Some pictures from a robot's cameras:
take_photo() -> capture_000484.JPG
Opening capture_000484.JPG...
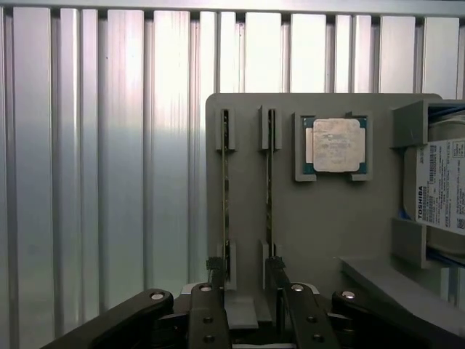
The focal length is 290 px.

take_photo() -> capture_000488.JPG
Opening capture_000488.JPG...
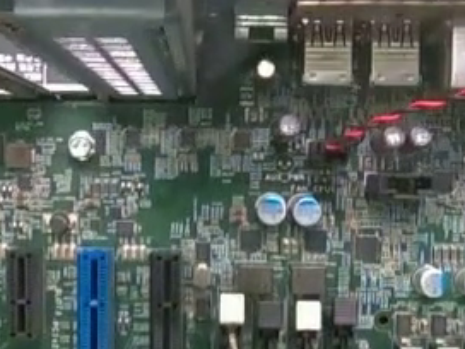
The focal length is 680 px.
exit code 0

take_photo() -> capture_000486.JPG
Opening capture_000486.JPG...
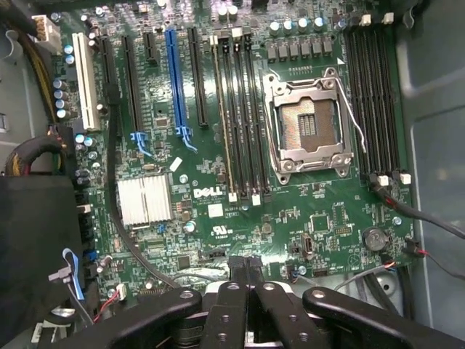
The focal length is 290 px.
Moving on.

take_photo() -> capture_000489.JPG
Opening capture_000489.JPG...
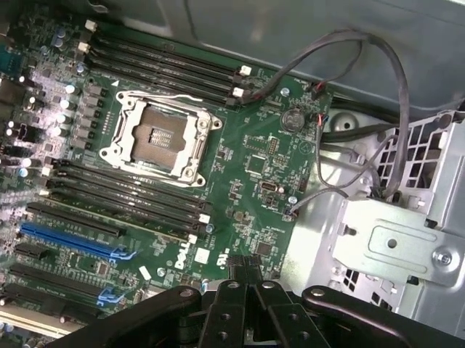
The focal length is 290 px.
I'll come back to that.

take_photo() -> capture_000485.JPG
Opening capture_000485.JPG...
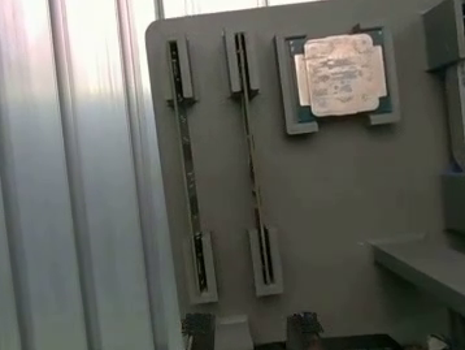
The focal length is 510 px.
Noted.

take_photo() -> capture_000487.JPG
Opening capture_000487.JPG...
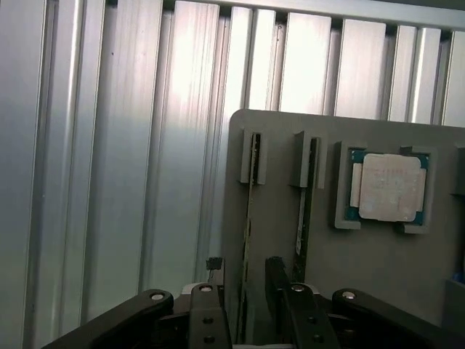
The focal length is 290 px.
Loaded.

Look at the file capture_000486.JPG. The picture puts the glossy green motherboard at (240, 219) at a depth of 270 millimetres.
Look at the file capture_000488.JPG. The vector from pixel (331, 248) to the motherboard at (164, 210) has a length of 49 millimetres.
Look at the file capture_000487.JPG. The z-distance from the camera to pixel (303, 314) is 87 millimetres.
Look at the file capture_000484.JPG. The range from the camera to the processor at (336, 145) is 231 millimetres.
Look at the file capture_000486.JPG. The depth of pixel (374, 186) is 257 millimetres.
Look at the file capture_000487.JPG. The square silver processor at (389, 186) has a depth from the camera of 184 millimetres.
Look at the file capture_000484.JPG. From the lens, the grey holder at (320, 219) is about 245 millimetres away.
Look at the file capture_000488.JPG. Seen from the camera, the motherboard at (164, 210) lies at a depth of 196 millimetres.
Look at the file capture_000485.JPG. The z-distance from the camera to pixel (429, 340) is 276 millimetres.
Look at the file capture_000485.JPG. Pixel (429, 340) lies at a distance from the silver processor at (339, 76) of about 151 millimetres.
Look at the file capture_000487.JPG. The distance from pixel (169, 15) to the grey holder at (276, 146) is 121 millimetres.
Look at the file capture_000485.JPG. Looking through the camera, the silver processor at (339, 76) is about 282 millimetres away.
